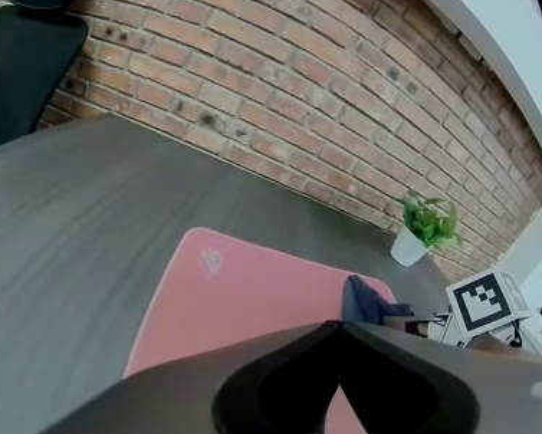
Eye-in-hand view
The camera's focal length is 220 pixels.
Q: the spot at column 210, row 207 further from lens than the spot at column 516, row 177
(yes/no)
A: no
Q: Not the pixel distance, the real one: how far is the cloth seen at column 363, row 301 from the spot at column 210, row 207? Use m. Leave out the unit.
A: 0.316
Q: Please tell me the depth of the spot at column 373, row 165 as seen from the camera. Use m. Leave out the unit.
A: 0.598
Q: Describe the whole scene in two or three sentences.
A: A pink mat with rounded corners lies on a grey surface, with a dark blue cloth at its far right corner. Behind it are a brick wall and a green plant in a white pot, and a device with a black-and-white square marker is at the right. Black gripper parts show at the bottom edge.
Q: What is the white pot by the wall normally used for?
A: It is used for holding a plant.
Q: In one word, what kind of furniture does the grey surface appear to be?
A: Table
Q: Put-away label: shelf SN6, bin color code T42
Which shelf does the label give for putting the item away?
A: The label gives shelf SN6.
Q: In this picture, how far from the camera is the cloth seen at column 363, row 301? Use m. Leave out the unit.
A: 0.315
